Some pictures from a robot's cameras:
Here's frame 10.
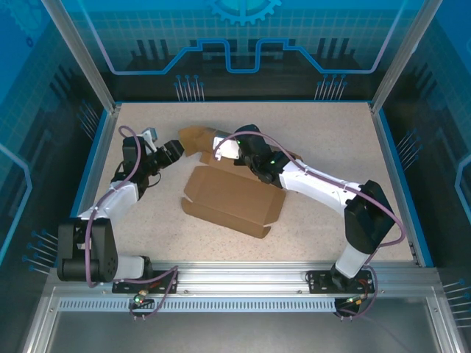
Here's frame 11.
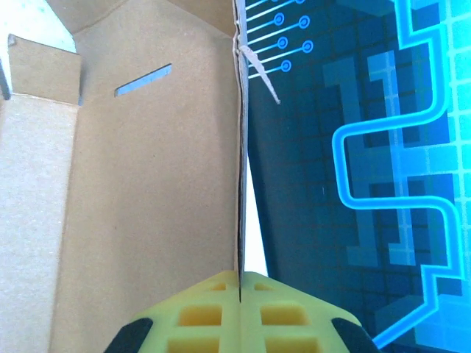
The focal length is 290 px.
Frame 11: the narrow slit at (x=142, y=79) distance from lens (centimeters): 18.2
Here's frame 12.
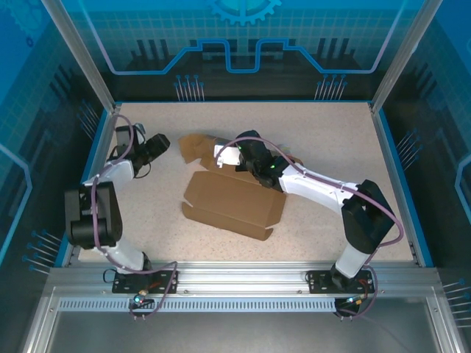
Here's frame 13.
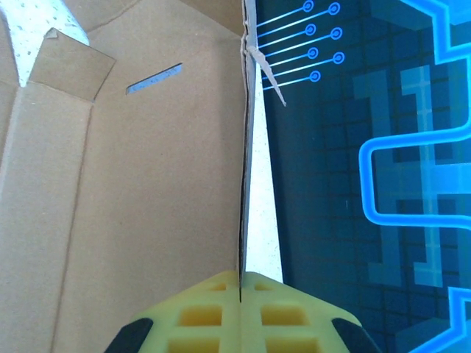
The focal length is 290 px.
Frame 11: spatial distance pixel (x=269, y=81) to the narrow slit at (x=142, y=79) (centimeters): 33.6
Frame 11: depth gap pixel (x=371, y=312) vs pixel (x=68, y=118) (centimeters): 25.3
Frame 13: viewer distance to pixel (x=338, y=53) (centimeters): 44.0
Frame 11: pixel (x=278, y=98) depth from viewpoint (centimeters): 48.3
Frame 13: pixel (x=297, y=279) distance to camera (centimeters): 53.1
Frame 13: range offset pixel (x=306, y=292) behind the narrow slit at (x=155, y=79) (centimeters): 34.0
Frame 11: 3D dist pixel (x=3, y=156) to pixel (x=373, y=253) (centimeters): 47.2
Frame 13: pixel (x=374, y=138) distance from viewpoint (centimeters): 42.8
